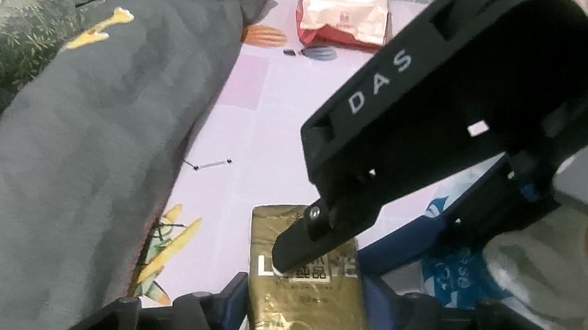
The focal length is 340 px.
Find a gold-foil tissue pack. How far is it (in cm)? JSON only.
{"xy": [308, 299], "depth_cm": 13.3}
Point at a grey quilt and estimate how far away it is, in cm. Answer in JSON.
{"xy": [81, 143], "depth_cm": 17.5}
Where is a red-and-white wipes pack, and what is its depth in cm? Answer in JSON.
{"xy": [344, 9], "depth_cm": 34.9}
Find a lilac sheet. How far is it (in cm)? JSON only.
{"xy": [250, 89], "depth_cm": 29.6}
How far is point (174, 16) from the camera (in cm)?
27.7
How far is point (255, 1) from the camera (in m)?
0.37
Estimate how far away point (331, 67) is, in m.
0.34
